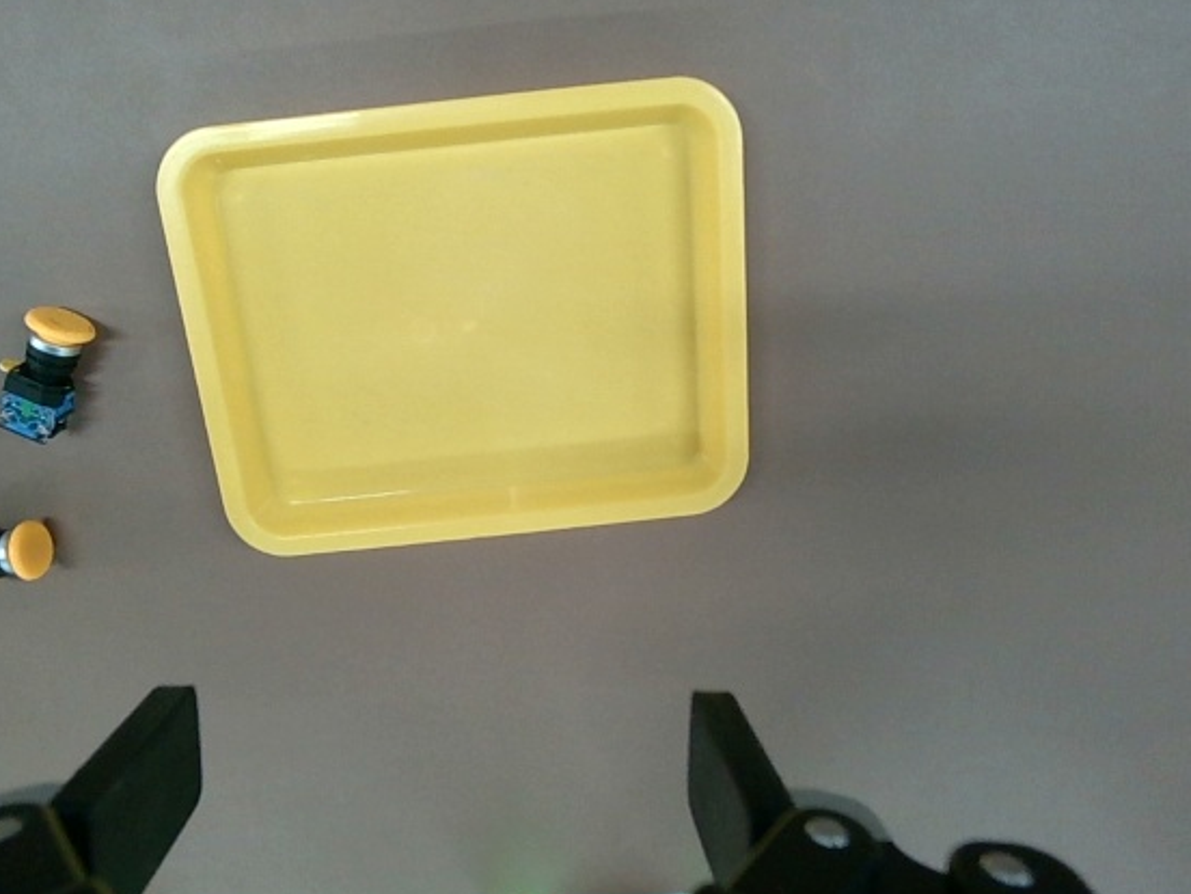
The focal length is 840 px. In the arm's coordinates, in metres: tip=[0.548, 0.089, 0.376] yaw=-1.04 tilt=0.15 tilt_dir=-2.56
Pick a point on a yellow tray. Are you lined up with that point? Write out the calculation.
Yellow tray: at (486, 318)
Going straight down, the gripper lands at: (481, 347)
Offset right in the image ~ 0.003 m
Offset up in the image ~ 0.018 m
Image right, in the arm's axes = (cos(yaw), sin(yaw)) = (cos(-1.04), sin(-1.04)) = (0.506, -0.862)
Image up, in the arm's axes = (-sin(yaw), cos(yaw)) = (0.862, 0.506)
Move = offset right * image right + offset up * image up = 0.003 * (0.506, -0.862) + 0.018 * (0.862, 0.506) = (0.017, 0.007) m
Target = tip + move = (0.548, 0.089) + (0.017, 0.007) = (0.565, 0.096) m
Distance to move = sqrt(0.017**2 + 0.007**2) = 0.018 m
Lined up (within 0.02 m)? 0.018 < 0.02, so yes
